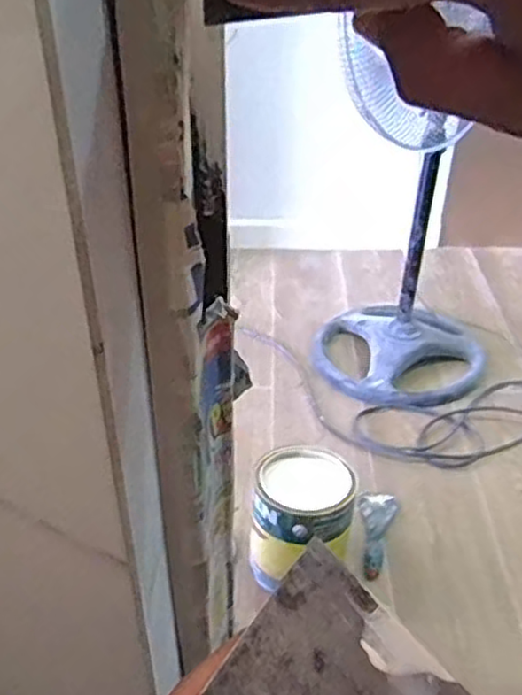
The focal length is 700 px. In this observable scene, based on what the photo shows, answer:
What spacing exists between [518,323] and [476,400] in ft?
1.395

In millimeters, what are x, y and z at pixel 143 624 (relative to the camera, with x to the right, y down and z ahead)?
(-50, 117, 280)

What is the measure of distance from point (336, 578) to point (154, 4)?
0.627 ft

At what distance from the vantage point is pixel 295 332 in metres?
1.873

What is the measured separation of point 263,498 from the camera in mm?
1043

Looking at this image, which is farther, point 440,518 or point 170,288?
point 440,518

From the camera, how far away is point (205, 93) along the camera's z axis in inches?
10.72

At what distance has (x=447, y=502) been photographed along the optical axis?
1.334 m

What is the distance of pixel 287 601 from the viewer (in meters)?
0.238

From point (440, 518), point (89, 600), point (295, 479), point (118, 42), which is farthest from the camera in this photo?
point (440, 518)

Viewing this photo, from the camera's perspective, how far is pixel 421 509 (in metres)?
1.319

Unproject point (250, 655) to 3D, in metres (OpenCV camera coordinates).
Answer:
(-0.004, 0.106, 0.228)

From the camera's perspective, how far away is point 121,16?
21.2 centimetres

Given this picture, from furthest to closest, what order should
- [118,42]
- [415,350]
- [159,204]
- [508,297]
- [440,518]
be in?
[508,297]
[415,350]
[440,518]
[159,204]
[118,42]

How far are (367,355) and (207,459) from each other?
1378mm

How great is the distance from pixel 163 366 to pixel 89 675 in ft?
0.507

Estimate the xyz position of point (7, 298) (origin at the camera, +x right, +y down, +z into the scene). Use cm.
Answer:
(-8.4, -1.5, 23.1)

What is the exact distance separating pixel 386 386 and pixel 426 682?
54.19 inches

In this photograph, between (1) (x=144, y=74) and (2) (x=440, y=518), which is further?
(2) (x=440, y=518)

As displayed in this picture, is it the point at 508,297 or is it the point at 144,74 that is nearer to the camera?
the point at 144,74

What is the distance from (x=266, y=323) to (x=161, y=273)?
1593 millimetres

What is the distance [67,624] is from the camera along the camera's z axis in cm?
28.2

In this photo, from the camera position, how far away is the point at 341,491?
3.522 feet
